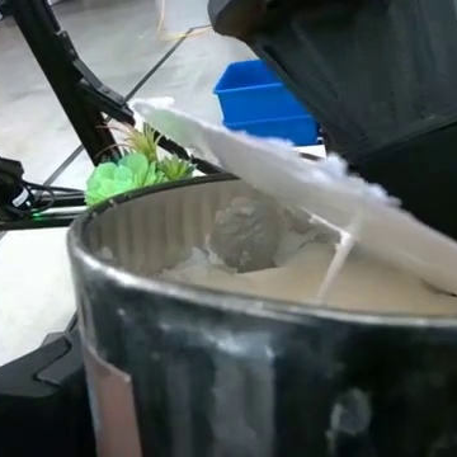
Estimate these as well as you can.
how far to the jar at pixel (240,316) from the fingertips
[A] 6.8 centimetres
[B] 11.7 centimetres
A
